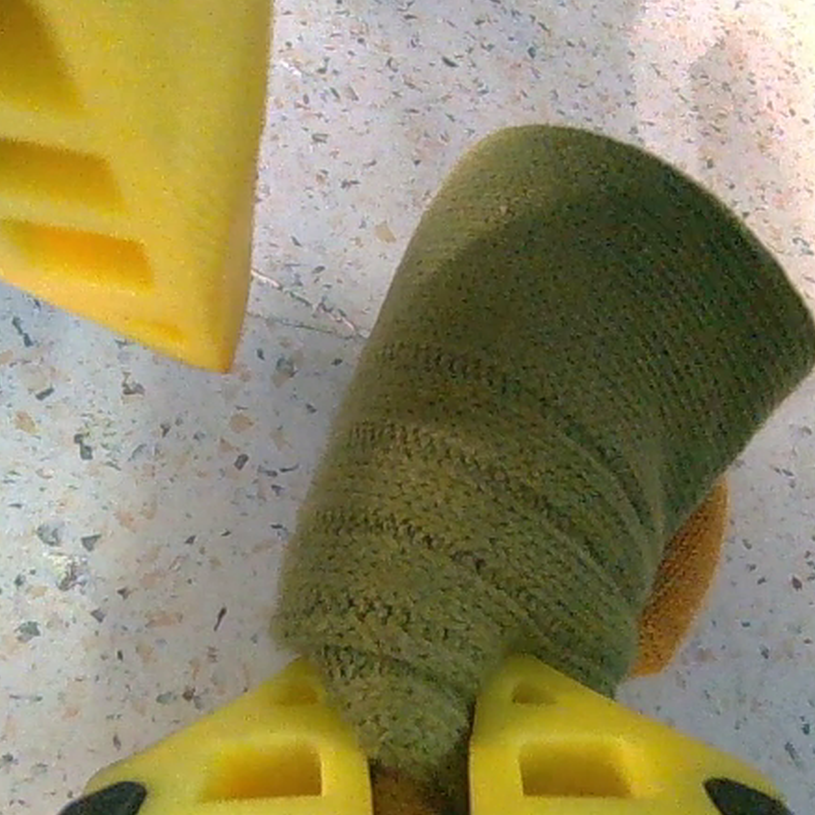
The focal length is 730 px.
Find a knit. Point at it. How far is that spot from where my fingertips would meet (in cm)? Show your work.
Where the fingertips would meet: pixel (421, 702), depth ≈ 9.3 cm
Knit: pixel (587, 339), depth ≈ 8.7 cm
Forward = object depth - fingertip depth = 8.7 - 9.3 = -0.6 cm
Right of the fingertips ≈ 2.0 cm
Down from the fingertips ≈ -4.6 cm
Total distance = √(forward² + right² + down²) = √((-0.6)² + 2.0² + (-4.6)²) = 5.1 cm
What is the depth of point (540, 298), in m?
0.088
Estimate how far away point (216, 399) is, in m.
0.130
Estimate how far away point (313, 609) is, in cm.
7.8
